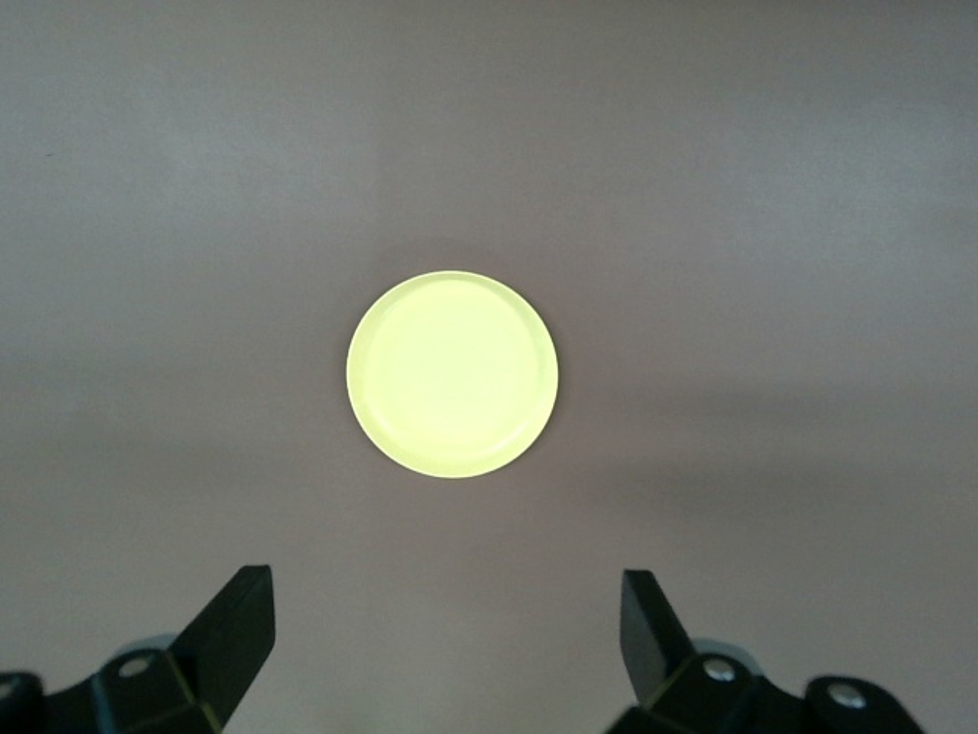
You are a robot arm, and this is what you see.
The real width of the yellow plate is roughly 183 millimetres.
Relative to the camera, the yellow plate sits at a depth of 524 millimetres.
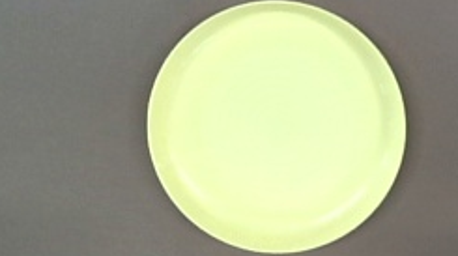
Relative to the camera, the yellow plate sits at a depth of 527 millimetres.
